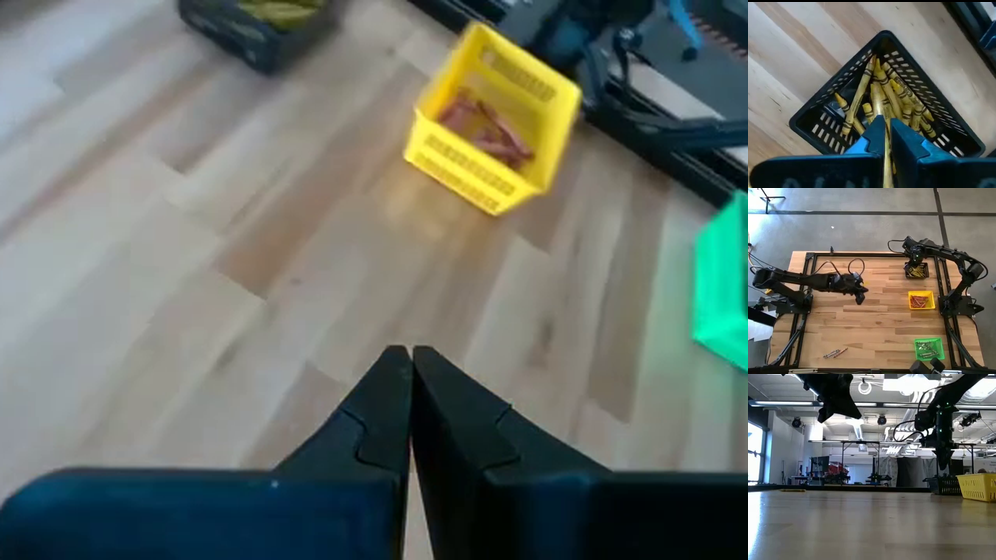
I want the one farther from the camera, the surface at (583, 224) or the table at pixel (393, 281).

the surface at (583, 224)

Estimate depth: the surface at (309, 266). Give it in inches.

13.2 inches

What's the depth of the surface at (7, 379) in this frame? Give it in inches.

9.7 inches

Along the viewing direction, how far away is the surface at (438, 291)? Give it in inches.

14.2 inches

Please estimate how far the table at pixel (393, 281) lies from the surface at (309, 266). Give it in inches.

2.4 inches

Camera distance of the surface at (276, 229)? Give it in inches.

13.4 inches

